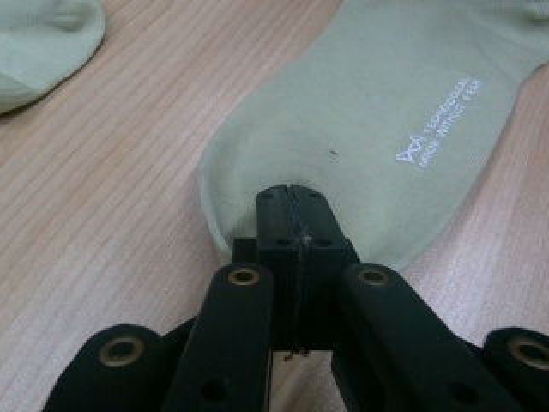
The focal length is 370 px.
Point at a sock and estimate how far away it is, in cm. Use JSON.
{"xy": [371, 124], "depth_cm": 11.6}
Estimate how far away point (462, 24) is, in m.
0.15
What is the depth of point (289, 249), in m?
0.07
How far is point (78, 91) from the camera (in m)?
0.14
